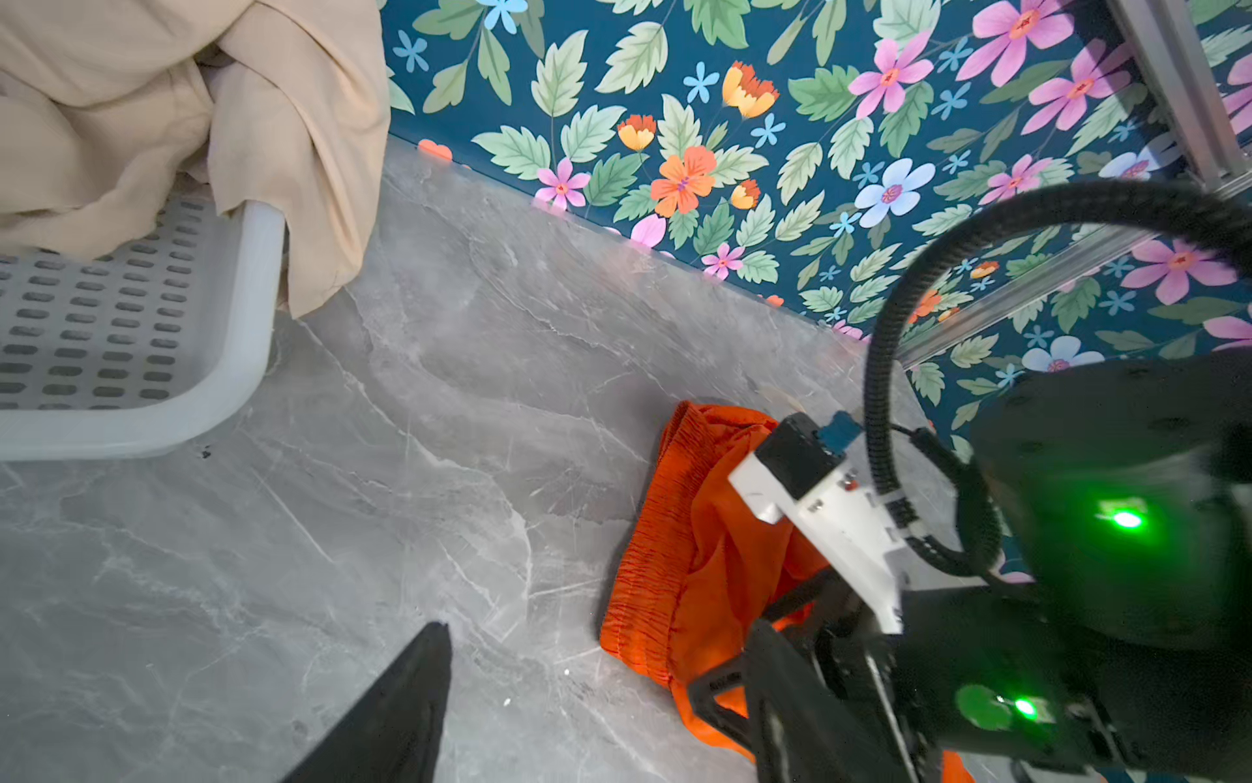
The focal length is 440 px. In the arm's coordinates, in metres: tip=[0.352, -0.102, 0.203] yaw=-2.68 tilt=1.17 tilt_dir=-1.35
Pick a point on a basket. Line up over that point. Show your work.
Basket: at (223, 400)
Going straight down, the gripper lands at: (416, 706)
Gap right in the picture ≈ -0.104 m
Gap up in the picture ≈ 0.076 m
Picture right, in the arm's axes = (cos(yaw), sin(yaw)) = (cos(-2.68), sin(-2.68)) = (-0.895, -0.445)
Picture up, in the arm's axes = (-sin(yaw), cos(yaw)) = (0.445, -0.895)
Move = gap right × picture right + gap up × picture up = -0.104 × (-0.895, -0.445) + 0.076 × (0.445, -0.895) = (0.127, -0.022) m
Goal = tip + move = (0.352, -0.102) + (0.127, -0.022) = (0.479, -0.124) m
Length of the move = √(0.127² + (-0.022)²) = 0.129 m
Lined up before moving (within 0.02 m)? 0.129 ≥ 0.02, so no
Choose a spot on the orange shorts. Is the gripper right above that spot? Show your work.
Orange shorts: at (698, 555)
Going straight down, the gripper lands at: (416, 706)
Gap right in the picture ≈ 0.160 m
Gap up in the picture ≈ 0.082 m
Picture right, in the arm's axes = (cos(yaw), sin(yaw)) = (cos(-2.68), sin(-2.68)) = (-0.895, -0.445)
Picture up, in the arm's axes = (-sin(yaw), cos(yaw)) = (0.445, -0.895)
Move = gap right × picture right + gap up × picture up = 0.160 × (-0.895, -0.445) + 0.082 × (0.445, -0.895) = (-0.107, -0.145) m
Goal = tip + move = (0.352, -0.102) + (-0.107, -0.145) = (0.245, -0.247) m
Length of the move = √((-0.107)² + (-0.145)²) = 0.180 m
Lined up (within 0.02 m)? 0.180 ≥ 0.02, so no
